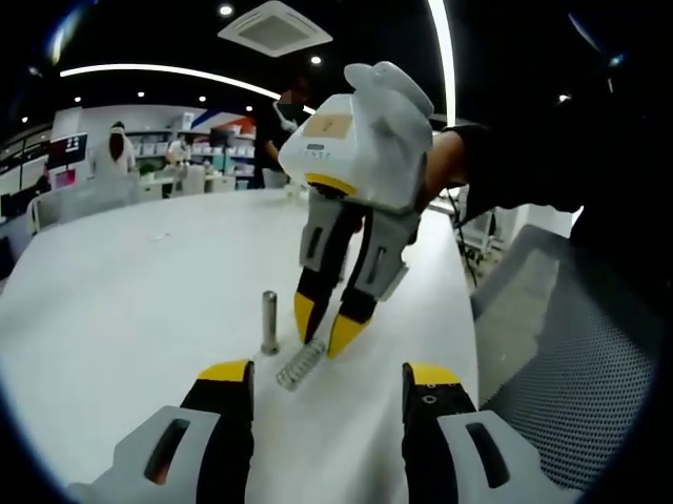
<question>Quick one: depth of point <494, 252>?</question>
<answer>approximately 372.4 cm</answer>
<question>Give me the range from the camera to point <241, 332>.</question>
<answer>approximately 19.3 cm</answer>
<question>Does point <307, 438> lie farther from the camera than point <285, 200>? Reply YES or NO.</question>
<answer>NO</answer>
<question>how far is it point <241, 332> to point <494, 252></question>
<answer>approximately 487.3 cm</answer>
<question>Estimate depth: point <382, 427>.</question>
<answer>approximately 12.1 cm</answer>
